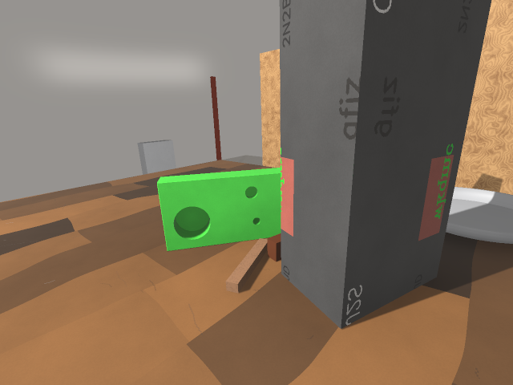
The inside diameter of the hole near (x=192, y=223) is 3.4 centimeters.
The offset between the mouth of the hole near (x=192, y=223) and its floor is 2.0 centimeters.
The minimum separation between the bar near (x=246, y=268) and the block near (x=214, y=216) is 1.3 centimeters.
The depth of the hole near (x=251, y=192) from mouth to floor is 0.6 centimeters.
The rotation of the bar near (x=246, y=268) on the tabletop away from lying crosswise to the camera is 69 deg.
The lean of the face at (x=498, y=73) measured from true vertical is 0 deg.
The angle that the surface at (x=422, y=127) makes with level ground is 90 deg.
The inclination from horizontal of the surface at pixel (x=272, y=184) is 90 deg.
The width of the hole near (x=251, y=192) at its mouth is 1.3 centimeters.
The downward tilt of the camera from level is 17 deg.
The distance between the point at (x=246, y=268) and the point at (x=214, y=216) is 6.7 centimeters.
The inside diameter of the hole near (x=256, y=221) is 0.8 centimeters.
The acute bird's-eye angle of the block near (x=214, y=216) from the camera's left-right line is 12 deg.
